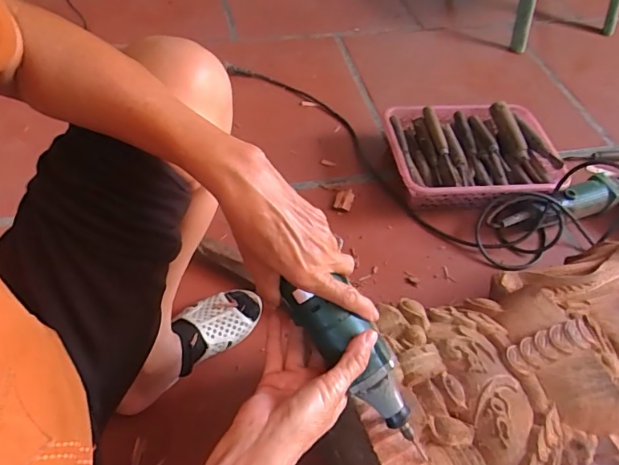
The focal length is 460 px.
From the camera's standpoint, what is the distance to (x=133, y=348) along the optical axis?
450 mm

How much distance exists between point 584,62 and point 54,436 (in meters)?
1.476

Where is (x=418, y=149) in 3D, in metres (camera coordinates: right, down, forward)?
(0.211, -0.161, 0.901)

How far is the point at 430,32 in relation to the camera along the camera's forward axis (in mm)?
1300

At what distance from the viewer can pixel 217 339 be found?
0.653 meters

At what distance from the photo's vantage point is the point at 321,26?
4.297 ft

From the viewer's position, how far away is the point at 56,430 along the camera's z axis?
31.3 cm

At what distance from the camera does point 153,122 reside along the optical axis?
13.56 inches

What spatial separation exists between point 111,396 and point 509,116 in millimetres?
843

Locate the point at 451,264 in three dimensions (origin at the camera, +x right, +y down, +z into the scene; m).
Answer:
(0.250, 0.056, 0.815)

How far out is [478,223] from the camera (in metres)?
0.842

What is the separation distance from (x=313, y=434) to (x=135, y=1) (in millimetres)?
1362

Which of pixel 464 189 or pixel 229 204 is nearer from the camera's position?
pixel 229 204

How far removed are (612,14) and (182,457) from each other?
1.550 m

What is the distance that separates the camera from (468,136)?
0.910 meters

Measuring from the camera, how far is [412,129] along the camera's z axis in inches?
37.29

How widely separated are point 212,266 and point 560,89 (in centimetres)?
100.6

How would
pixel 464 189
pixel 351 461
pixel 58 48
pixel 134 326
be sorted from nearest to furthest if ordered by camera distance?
pixel 58 48 < pixel 134 326 < pixel 351 461 < pixel 464 189

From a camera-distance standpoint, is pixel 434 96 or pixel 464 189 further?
pixel 434 96

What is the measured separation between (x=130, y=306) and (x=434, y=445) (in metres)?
0.314

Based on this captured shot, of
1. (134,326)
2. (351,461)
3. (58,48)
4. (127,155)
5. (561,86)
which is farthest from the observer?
(561,86)

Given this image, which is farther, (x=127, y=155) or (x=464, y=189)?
(x=464, y=189)

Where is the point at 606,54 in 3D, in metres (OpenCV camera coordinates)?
(0.832, -0.499, 1.301)
